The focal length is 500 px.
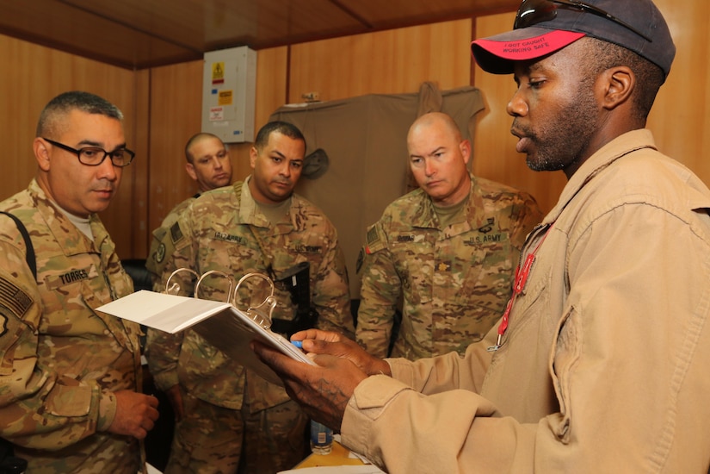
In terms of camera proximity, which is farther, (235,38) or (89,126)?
(235,38)

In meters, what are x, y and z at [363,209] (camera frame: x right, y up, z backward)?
(0.06, 0.19, -3.56)

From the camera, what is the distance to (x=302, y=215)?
8.93 ft

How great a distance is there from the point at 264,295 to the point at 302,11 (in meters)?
1.86

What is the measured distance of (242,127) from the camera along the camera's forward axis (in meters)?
3.97

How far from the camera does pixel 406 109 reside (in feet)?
11.0

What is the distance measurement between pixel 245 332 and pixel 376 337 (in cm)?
168

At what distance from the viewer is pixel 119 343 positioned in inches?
66.4

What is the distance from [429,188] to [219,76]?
2.43 m

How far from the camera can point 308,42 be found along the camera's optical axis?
12.4ft

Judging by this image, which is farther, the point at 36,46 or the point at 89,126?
the point at 36,46

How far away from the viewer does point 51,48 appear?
4035 millimetres

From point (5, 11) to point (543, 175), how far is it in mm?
3667

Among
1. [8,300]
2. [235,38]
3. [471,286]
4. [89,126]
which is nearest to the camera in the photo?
[8,300]

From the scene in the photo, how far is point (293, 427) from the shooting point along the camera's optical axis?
8.37 ft

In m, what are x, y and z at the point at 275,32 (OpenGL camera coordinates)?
(-0.58, 1.49, -3.63)

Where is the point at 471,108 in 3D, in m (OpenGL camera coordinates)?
(0.73, 0.81, -3.15)

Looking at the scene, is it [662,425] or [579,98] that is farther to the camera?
[579,98]

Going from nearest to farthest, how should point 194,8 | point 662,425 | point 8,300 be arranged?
point 662,425 → point 8,300 → point 194,8

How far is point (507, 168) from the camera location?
3.13m

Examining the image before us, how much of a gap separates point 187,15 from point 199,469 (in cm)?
272

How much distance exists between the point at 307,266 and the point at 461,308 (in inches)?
31.3

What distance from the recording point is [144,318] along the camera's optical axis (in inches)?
32.3
